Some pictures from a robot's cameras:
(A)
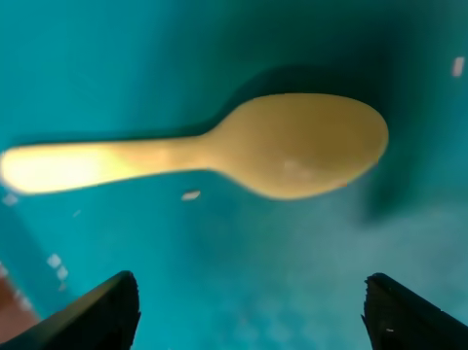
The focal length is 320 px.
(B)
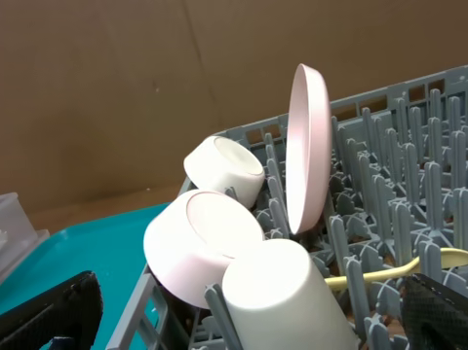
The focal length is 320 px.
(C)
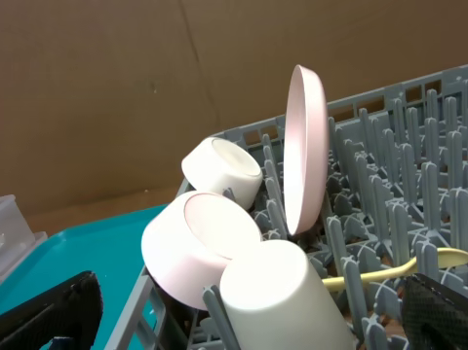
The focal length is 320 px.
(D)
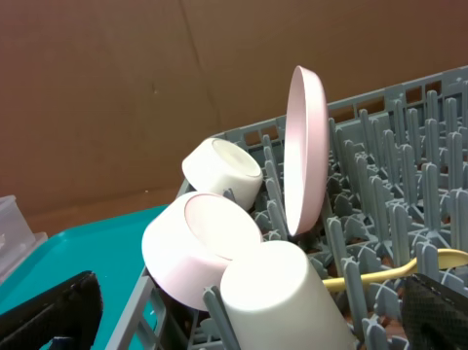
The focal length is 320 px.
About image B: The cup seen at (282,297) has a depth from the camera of 16.9 centimetres.
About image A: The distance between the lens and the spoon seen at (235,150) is 10.9 centimetres.
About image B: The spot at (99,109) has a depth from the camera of 65.3 centimetres.
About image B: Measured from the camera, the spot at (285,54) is 54.4 centimetres away.
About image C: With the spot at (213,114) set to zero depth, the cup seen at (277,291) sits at -44.2 centimetres.
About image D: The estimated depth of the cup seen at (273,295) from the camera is 17.1 centimetres.
